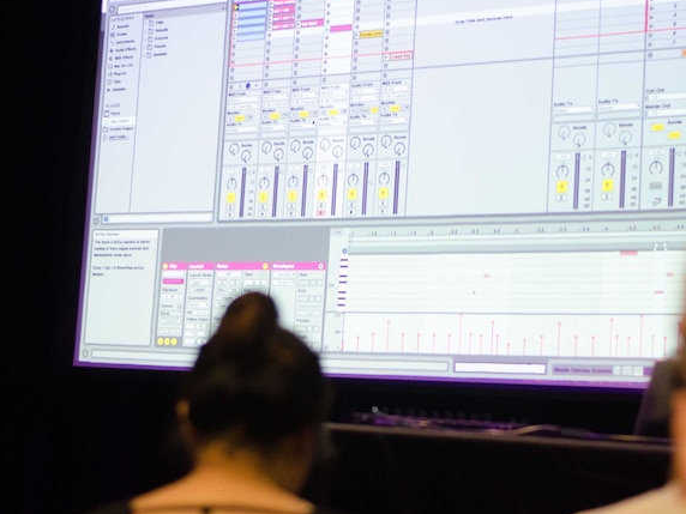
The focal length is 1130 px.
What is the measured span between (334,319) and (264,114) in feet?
1.47

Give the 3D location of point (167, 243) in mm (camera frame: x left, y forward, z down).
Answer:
(361, 2352, -27)

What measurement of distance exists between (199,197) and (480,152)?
0.60m

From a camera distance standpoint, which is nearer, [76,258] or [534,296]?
[534,296]

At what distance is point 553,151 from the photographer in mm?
2033

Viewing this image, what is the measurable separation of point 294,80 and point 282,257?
0.36 meters

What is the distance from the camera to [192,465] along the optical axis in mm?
1342

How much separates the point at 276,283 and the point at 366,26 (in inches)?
21.2

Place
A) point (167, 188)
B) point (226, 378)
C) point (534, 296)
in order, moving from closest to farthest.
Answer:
point (226, 378), point (534, 296), point (167, 188)

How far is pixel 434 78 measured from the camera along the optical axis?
2166 millimetres

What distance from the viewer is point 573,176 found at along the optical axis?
2012mm

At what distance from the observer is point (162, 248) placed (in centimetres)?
235

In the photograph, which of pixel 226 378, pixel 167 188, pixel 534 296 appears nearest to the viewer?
pixel 226 378

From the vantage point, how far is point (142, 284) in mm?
2358

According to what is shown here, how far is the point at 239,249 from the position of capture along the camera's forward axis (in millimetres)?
2284

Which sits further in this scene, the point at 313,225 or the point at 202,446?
the point at 313,225

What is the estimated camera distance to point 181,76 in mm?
2410

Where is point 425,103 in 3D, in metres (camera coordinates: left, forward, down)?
(-0.16, 2.16, -0.29)

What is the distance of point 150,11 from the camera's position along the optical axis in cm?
249

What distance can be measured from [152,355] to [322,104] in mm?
610

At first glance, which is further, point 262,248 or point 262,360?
point 262,248

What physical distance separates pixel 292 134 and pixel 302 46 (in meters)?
0.19

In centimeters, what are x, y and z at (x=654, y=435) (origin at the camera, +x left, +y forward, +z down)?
(-43, 155, 25)
